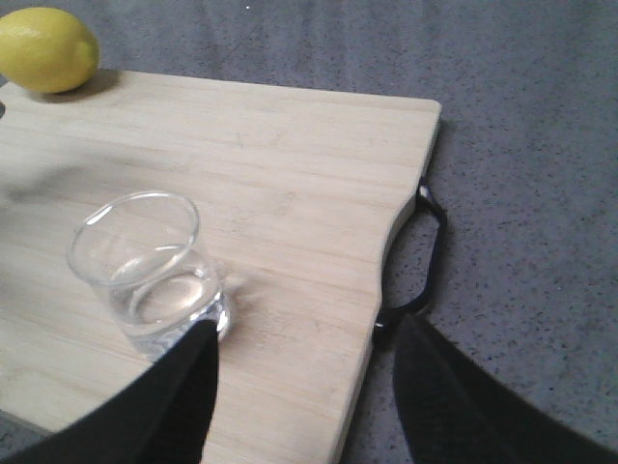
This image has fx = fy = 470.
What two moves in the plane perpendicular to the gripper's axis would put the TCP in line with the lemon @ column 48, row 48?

Left by 19.3 centimeters and up by 6.7 centimeters

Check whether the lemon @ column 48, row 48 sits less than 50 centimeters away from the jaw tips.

Yes

